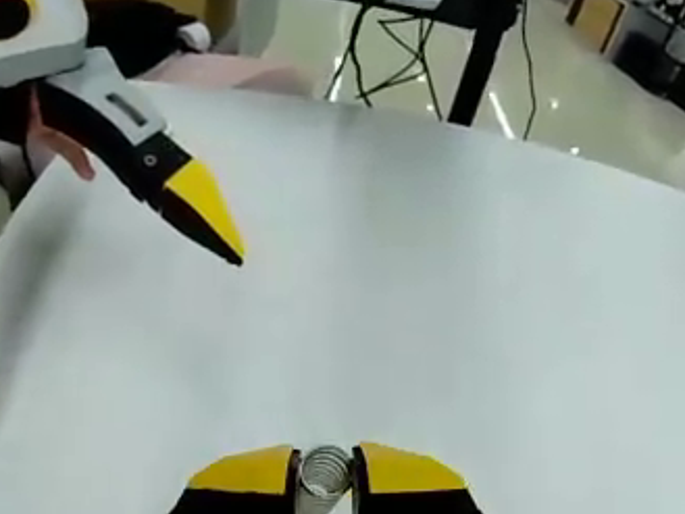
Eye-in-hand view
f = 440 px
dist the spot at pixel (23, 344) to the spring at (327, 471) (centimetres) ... 21.3
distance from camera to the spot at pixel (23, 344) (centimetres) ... 21.3
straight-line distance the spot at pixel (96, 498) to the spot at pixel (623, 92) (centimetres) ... 462.7
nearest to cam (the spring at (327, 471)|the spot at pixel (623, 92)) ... spring at (327, 471)
